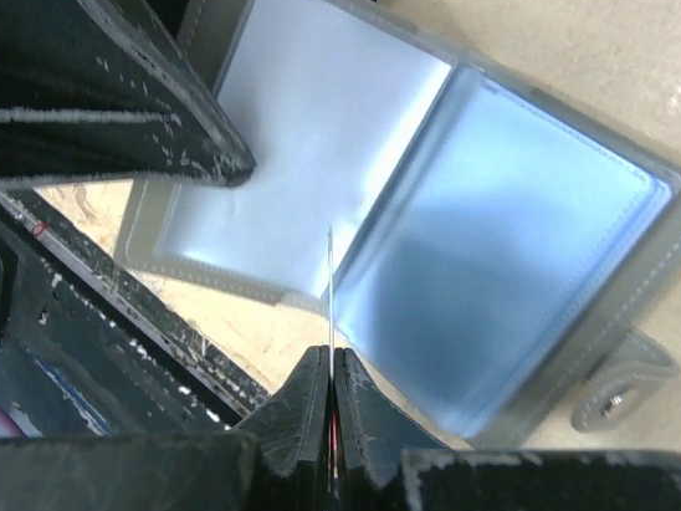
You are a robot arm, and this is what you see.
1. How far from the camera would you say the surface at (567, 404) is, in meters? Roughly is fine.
0.16 m
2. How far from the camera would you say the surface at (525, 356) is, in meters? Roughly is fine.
0.15 m
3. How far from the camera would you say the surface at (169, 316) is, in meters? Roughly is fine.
0.26 m
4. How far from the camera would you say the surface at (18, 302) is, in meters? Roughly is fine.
0.33 m
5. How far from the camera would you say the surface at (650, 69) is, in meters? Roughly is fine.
0.14 m
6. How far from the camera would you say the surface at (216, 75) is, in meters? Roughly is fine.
0.14 m
